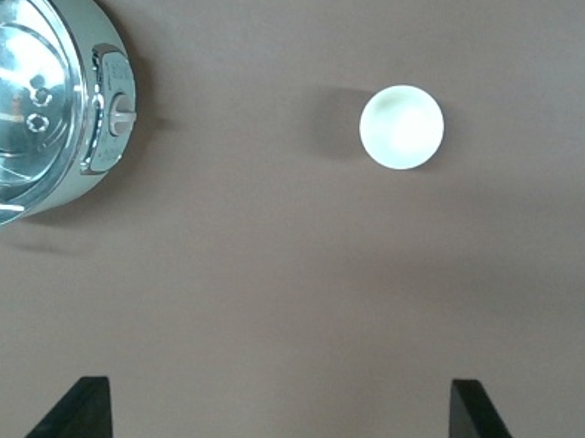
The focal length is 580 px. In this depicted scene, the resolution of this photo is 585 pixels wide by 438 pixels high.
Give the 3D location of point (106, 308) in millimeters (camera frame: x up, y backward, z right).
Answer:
(-101, -671, -213)

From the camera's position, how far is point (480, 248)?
628 mm

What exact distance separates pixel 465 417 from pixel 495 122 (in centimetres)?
51.7

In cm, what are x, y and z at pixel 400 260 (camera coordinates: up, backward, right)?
(-4.6, -63.7, 12.0)

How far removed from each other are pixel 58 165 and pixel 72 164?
1.3 centimetres

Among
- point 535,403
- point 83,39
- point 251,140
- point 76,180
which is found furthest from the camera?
point 535,403

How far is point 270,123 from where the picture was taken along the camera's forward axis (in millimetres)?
615

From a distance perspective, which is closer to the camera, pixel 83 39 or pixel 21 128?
pixel 83 39

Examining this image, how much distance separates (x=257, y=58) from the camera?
601mm

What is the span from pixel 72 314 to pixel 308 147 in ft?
1.092

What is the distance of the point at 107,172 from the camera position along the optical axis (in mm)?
638

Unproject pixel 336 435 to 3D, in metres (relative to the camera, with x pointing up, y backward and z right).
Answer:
(-0.255, -0.687, 0.052)

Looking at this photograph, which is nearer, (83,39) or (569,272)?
(83,39)

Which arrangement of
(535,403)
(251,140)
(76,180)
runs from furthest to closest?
(535,403), (251,140), (76,180)

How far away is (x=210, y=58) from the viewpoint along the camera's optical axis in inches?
23.78

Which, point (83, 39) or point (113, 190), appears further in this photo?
point (113, 190)

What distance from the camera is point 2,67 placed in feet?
1.891

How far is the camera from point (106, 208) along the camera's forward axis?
64.6 centimetres

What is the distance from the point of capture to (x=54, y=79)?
22.24 inches

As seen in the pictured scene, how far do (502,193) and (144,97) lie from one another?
0.399 m

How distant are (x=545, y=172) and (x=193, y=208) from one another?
0.384 metres

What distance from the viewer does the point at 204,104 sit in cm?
61.5
